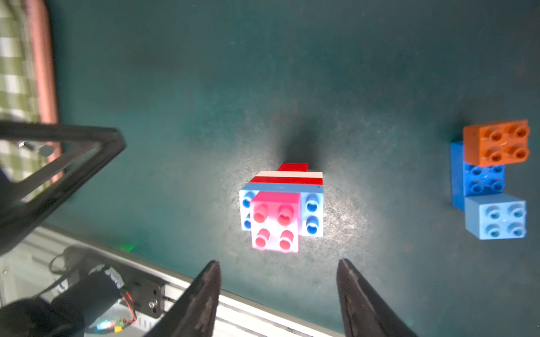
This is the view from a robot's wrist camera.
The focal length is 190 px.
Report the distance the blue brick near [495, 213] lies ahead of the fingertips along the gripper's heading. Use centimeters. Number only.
6.7

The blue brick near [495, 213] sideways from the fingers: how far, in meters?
right 0.192

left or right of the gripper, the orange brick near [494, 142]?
right

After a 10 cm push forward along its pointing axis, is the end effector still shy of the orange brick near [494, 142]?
No.

